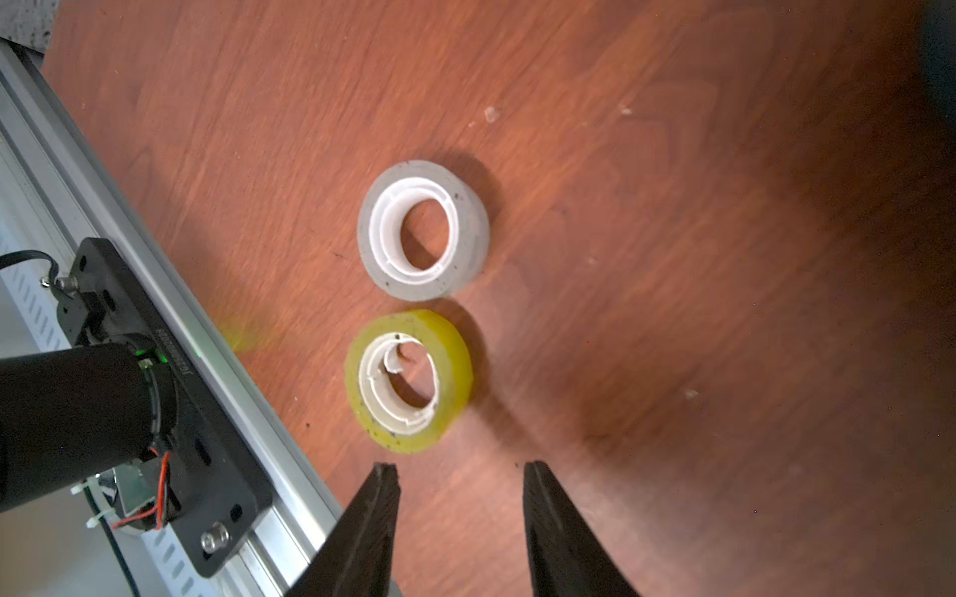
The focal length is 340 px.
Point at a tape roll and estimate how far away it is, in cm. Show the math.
Position in the image: (416, 181)
Opposite edges: (358, 244), (486, 215)
Size in pixels = √((486 − 358)² + (244 − 215)²) = 131 px
True size ≈ 4.8 cm
Distance from the camera = focal length × true size / size in pixels = 340 × 4.8 / 131 = 12.5 cm
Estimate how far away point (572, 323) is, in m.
0.118
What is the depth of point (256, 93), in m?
0.167
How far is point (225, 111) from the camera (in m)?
0.175
